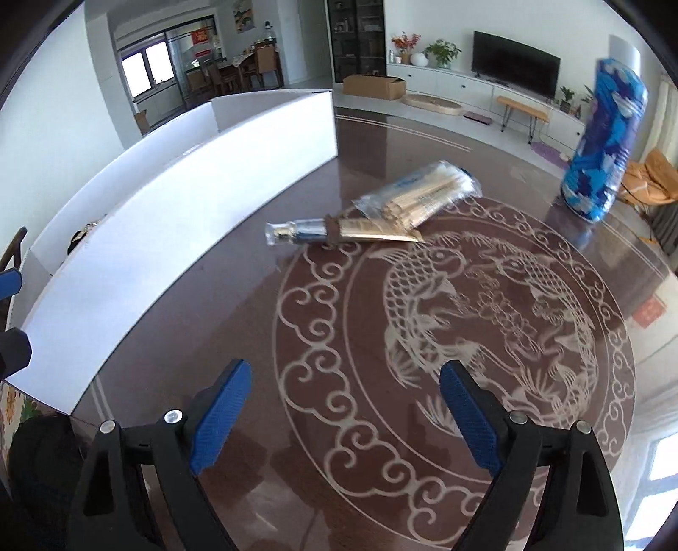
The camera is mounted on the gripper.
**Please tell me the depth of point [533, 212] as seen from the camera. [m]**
0.253

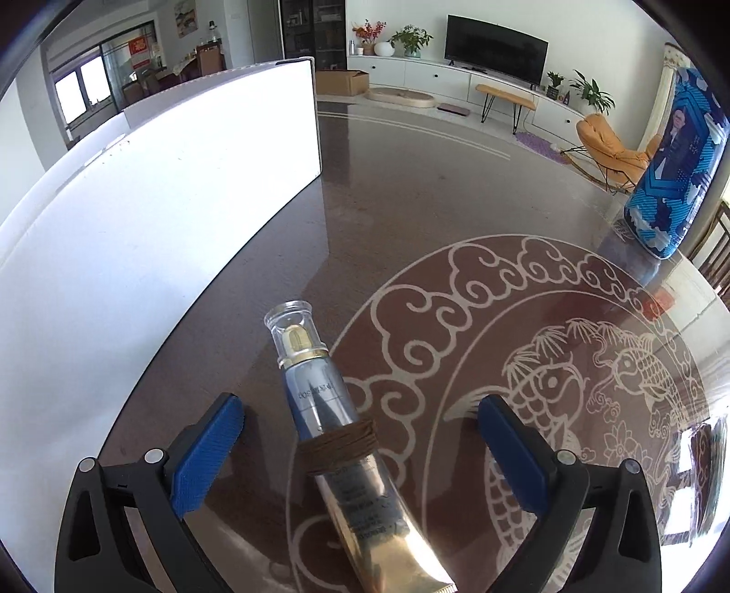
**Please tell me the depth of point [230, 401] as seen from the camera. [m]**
0.101

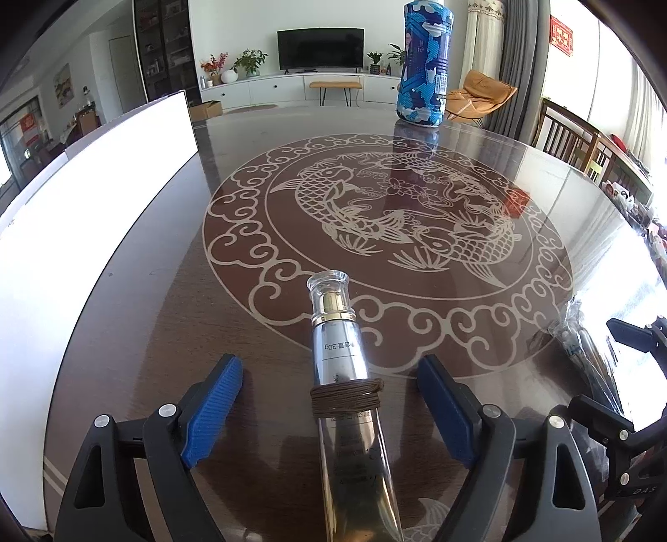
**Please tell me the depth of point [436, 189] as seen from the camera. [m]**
0.225

